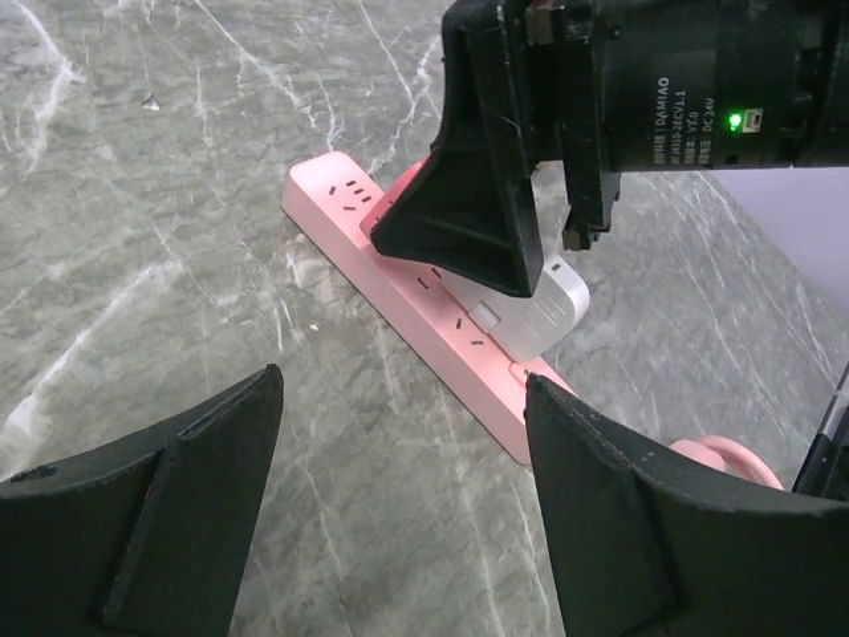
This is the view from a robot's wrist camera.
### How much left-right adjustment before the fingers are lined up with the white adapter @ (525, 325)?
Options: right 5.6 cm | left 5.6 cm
right 5.6 cm

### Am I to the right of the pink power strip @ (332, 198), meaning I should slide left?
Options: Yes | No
Yes

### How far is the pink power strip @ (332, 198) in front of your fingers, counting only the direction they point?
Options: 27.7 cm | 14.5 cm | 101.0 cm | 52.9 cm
14.5 cm

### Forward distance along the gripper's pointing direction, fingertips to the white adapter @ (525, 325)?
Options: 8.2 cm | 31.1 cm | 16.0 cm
8.2 cm

